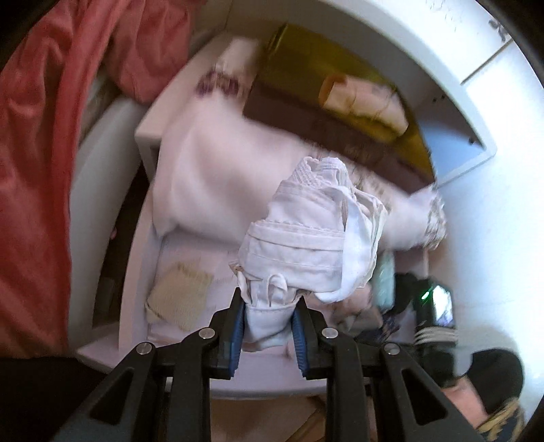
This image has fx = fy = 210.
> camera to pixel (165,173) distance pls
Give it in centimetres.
Approximately 19.6 centimetres.
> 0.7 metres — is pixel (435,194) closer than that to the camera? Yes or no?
Yes
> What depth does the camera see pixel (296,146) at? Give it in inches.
The camera is 8.9 inches from pixel (296,146).
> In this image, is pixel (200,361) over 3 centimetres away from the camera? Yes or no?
Yes
